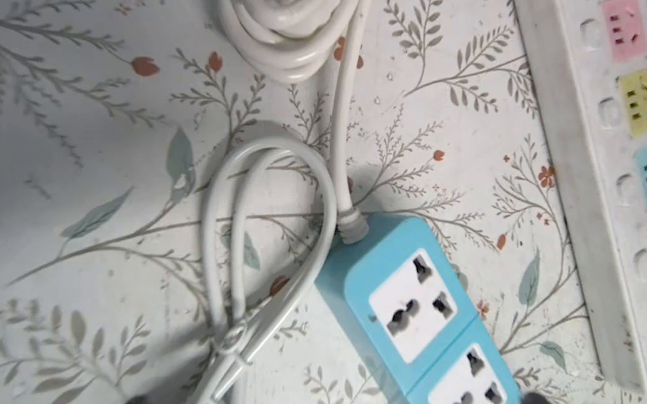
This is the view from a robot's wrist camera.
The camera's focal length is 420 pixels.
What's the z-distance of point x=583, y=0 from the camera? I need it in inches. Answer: From where the picture was taken, point x=583, y=0 is about 8.8 inches away.
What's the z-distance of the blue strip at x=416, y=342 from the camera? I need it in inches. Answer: From where the picture was taken, the blue strip at x=416, y=342 is about 7.1 inches away.
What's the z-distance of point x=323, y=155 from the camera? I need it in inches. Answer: From where the picture was taken, point x=323, y=155 is about 7.8 inches away.
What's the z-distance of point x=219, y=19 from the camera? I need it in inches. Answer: From where the picture was taken, point x=219, y=19 is about 7.1 inches away.
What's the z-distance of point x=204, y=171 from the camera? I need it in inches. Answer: From where the picture was taken, point x=204, y=171 is about 7.0 inches away.
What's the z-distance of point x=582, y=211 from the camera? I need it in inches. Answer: From where the picture was taken, point x=582, y=211 is about 9.6 inches away.
